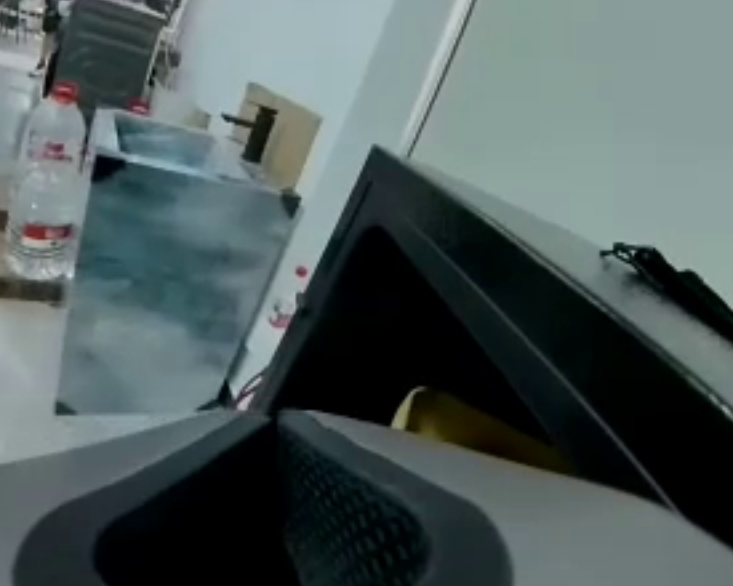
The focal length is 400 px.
camera-to-point (163,296) distance ... 36 in
point (214,62) camera depth ... 63 in
distance from camera to point (139,376) ... 41 in
further back: point (6,438) or point (609,323) ... point (6,438)
